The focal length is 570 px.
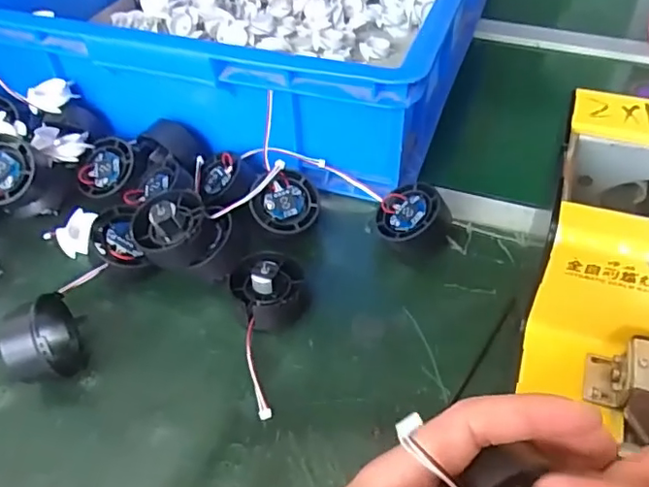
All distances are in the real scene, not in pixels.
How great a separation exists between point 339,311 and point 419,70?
17.7 centimetres

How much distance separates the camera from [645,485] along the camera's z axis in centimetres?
18.9

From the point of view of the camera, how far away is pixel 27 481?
0.327 metres

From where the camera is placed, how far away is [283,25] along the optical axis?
68.3 cm

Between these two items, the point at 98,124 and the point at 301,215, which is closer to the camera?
the point at 301,215

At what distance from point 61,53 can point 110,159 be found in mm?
101

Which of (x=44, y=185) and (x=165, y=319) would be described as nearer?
(x=165, y=319)

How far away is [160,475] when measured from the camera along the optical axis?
326 mm

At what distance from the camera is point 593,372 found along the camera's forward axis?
0.263m

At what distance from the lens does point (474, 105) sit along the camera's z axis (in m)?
1.090

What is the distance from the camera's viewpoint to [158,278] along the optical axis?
16.83 inches

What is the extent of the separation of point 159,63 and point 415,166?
0.221 meters

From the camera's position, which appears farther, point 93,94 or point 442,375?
point 93,94

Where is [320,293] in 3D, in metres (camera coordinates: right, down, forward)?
(-0.003, 0.036, 0.418)

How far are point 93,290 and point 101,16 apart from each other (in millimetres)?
379

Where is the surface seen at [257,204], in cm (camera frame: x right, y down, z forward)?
(-5.1, -3.0, 43.6)

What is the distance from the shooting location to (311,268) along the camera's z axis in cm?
43.7

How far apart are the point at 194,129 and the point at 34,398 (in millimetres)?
249

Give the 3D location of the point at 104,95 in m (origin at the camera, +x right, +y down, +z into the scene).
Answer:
(-0.196, -0.132, 0.520)

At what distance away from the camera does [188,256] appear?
39.4 cm

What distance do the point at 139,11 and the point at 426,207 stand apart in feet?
1.473

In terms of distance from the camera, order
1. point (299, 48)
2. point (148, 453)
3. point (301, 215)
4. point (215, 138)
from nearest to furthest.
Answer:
1. point (148, 453)
2. point (301, 215)
3. point (215, 138)
4. point (299, 48)

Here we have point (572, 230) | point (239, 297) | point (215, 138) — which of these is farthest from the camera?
point (215, 138)
